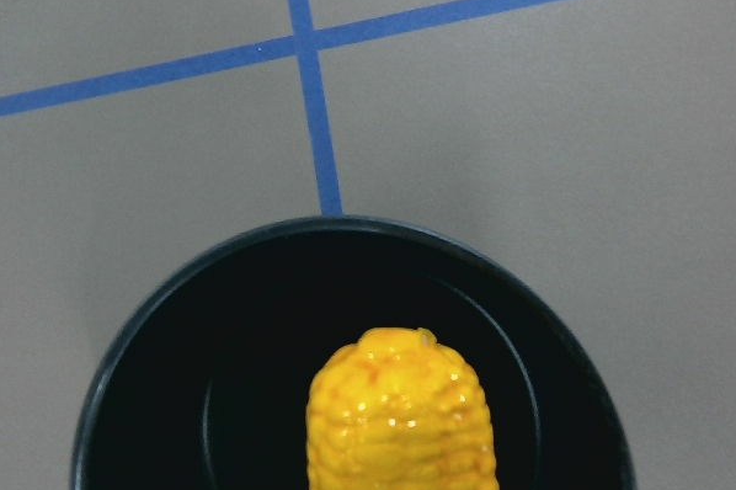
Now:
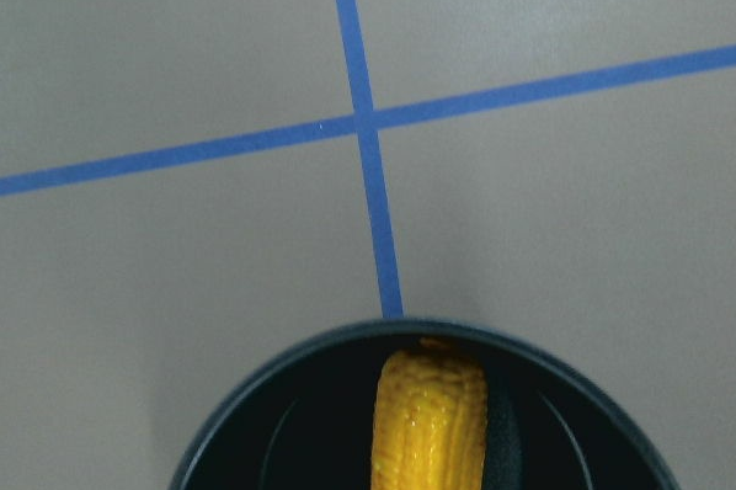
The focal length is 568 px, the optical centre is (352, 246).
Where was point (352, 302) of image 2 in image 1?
hidden
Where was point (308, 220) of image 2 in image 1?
[248, 145]
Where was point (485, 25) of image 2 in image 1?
out of view
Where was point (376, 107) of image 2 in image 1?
[316, 28]
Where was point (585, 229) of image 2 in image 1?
[529, 146]
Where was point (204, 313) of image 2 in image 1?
[144, 243]
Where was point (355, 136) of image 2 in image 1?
[294, 57]
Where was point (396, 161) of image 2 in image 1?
[338, 82]
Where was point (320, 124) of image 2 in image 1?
[259, 47]
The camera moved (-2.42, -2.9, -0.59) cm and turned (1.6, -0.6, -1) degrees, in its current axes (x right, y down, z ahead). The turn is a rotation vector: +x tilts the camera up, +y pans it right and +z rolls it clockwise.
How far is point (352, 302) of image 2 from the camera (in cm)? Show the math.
Same point in image 1: hidden, so can't triangulate
Estimated depth ≈ 27.2 cm
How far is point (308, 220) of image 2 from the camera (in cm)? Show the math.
Same point in image 1: (248, 145)
Lens distortion: small
Without the rotation = (248, 145) rotated by (-1.6, 0.6, 1) degrees = (256, 160)
Parallax in y = 160 - 220 = -60 px
Pixels from centre = 160 - 246 = -86 px
Depth = (focal length * move down - pixels from centre * move ahead) / parallax = (568 * (-2.9) - (-86) * (-0.59)) / (-60) = (-1647.2 - 50.74) / (-60) = -1697.94 / (-60) = 28.3 cm
